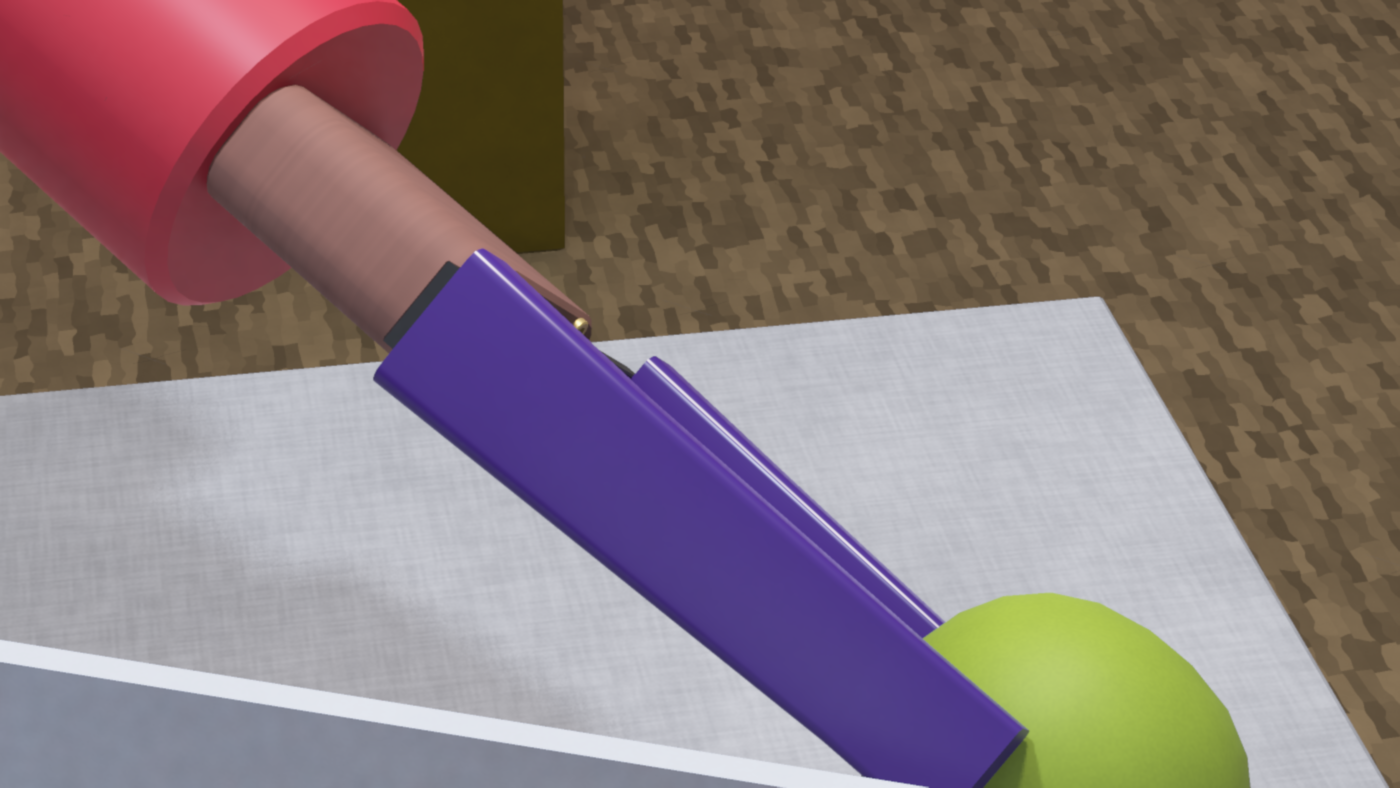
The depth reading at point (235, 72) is 0.579 meters.
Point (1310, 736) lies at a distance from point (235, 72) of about 0.334 meters.
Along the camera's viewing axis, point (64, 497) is 0.849 meters out.
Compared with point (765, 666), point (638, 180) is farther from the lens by 1.928 meters.
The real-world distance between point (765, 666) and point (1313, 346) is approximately 1.792 meters.
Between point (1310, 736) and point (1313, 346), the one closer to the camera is point (1310, 736).
